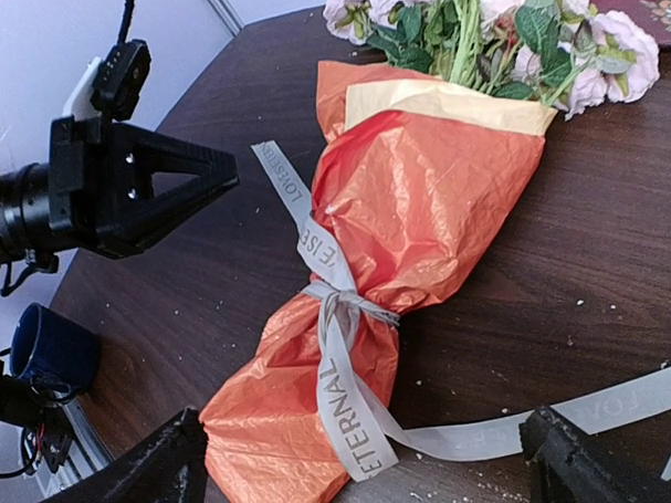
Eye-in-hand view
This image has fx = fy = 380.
Q: If I poke the small dark blue cup @ (55, 354) on its right side, will it slide toward the centre of the photo?
A: no
Q: If the small dark blue cup @ (55, 354) were pushed a little toward the left edge of the frame, would it get farther from the centre?
A: yes
Q: Suppose the ribbon @ (357, 422) and the small dark blue cup @ (55, 354) traded spots. Would the ribbon @ (357, 422) then be farther from the camera than the small dark blue cup @ (55, 354)?
A: yes
